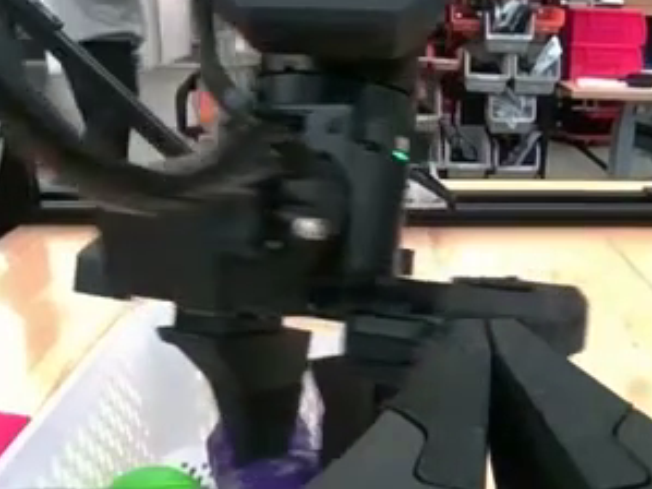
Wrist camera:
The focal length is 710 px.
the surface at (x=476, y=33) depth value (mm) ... 2111
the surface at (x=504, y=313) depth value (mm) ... 192
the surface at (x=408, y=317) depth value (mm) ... 215
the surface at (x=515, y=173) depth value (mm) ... 2273
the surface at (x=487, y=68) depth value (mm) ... 2146
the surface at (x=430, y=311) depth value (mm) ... 213
